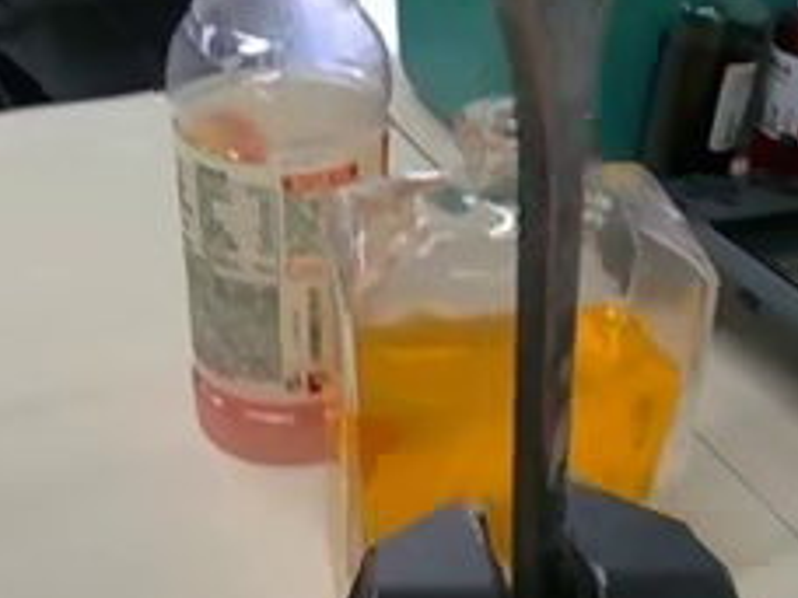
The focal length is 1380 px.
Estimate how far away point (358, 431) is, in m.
0.34
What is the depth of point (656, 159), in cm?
53.4
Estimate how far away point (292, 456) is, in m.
0.43
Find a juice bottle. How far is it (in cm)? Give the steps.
Position in the image: (281, 78)
Edge pixels: (176, 118), (386, 118)
Size in pixels = 386 − 176 = 210 px
Physical size ≈ 5.8 cm
Distance = focal length × physical size ÷ size in pixels = 1380 × 5.8 ÷ 210 = 38.1 cm
